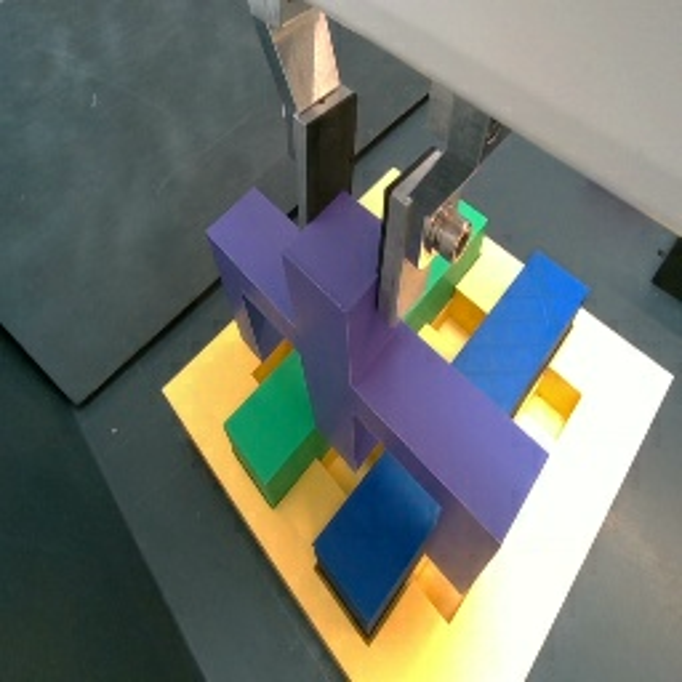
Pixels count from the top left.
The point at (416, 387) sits 17 centimeters from the camera.
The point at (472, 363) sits 24 centimeters from the camera.
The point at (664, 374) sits 26 centimeters from the camera.
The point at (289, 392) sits 23 centimeters from the camera.
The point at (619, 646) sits 24 centimeters from the camera.
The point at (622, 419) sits 25 centimeters from the camera.
